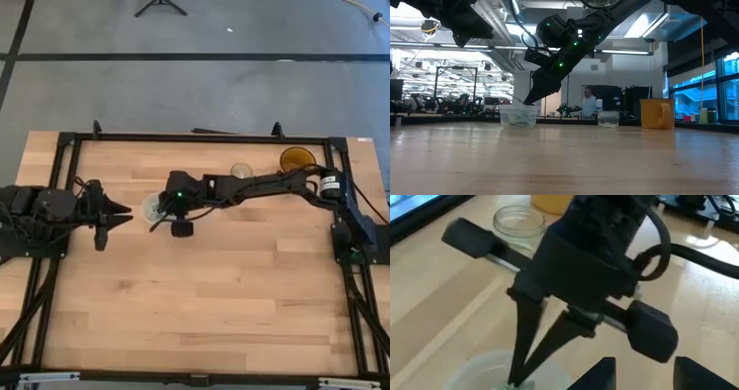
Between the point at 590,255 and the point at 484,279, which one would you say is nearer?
the point at 590,255

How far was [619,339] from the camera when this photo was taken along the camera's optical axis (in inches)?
15.59

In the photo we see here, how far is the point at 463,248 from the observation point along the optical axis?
0.790ft

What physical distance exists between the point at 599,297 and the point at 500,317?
223 mm

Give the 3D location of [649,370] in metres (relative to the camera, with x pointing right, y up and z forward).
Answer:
(0.098, -0.090, 0.366)

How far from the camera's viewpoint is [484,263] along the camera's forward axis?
18.63 inches

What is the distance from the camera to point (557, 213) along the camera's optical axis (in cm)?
59.9

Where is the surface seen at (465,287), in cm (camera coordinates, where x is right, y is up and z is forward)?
(-12.2, 0.6, 43.2)

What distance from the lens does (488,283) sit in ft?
1.456

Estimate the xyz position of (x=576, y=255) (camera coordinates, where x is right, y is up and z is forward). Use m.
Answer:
(0.008, 0.021, 0.196)

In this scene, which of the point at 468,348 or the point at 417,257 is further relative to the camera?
the point at 417,257

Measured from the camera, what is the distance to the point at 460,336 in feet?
1.226

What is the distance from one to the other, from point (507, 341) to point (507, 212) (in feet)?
0.682

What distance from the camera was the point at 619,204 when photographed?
214 mm

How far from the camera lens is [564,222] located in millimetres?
209

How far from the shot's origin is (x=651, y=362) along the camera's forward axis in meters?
0.374

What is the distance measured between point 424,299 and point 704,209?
1.799 feet

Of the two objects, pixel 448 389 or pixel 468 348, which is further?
pixel 468 348

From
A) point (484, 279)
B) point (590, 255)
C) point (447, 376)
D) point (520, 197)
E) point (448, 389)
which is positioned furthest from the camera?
point (520, 197)

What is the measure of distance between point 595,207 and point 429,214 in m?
0.389

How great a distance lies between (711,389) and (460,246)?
0.204 metres

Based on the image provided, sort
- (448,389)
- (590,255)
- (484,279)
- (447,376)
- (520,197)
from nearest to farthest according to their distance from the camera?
(590,255) → (448,389) → (447,376) → (484,279) → (520,197)

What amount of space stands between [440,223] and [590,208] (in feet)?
1.256
